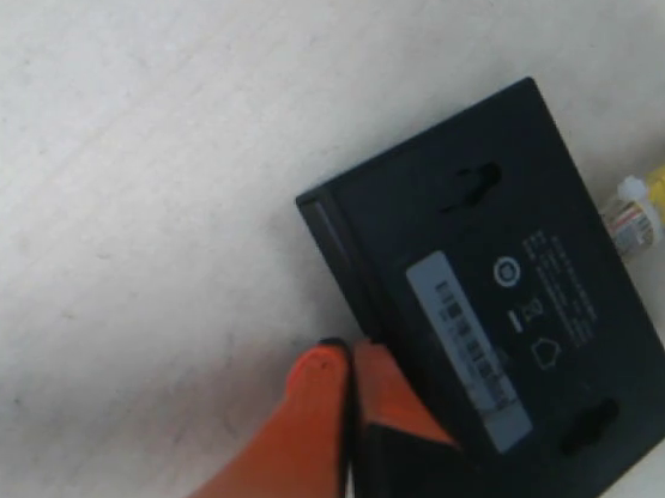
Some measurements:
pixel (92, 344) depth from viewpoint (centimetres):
11
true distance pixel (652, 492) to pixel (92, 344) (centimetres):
14
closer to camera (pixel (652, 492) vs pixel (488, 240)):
pixel (488, 240)
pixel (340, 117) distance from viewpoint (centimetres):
13
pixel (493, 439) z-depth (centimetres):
11
